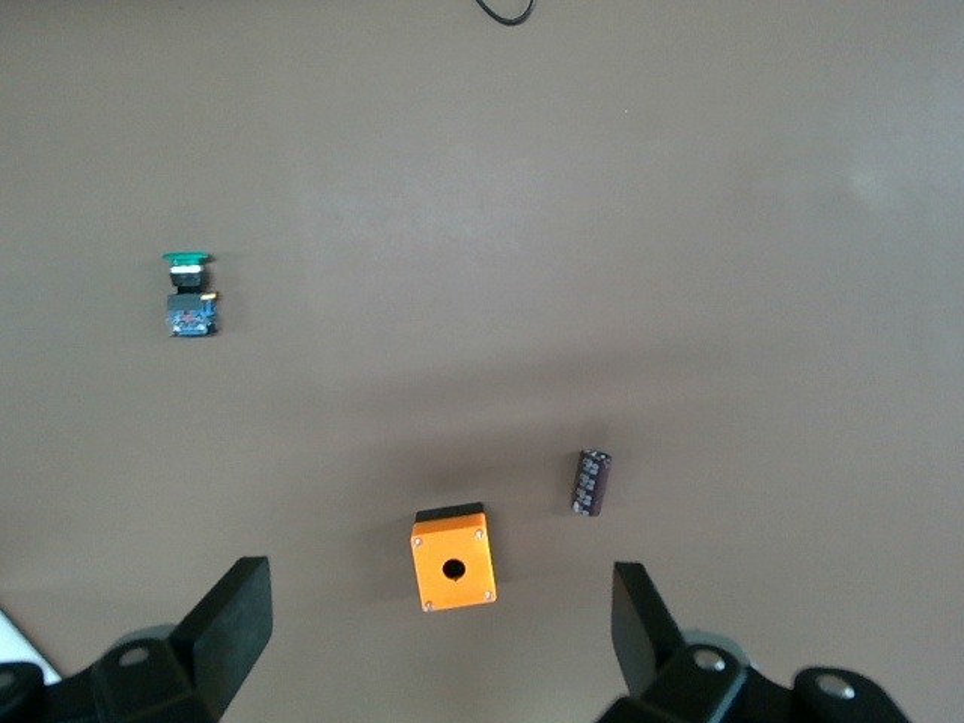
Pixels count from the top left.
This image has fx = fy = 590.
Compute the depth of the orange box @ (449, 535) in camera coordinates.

It's roughly 55.0 centimetres from the lens.

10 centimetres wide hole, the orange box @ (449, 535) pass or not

yes

